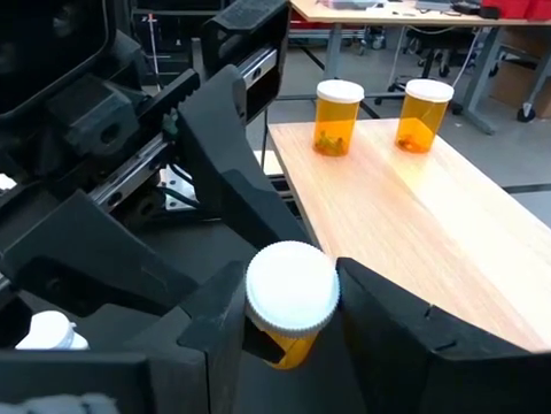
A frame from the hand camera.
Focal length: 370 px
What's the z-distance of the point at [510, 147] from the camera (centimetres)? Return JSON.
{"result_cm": 267.9}
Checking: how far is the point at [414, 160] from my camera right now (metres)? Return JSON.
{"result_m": 0.390}
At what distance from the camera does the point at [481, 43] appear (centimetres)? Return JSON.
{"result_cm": 275.3}
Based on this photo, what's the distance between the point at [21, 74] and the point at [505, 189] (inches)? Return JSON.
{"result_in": 101.3}
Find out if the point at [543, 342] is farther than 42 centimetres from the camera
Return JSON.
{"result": false}
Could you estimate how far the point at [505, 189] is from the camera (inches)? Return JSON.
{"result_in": 88.4}
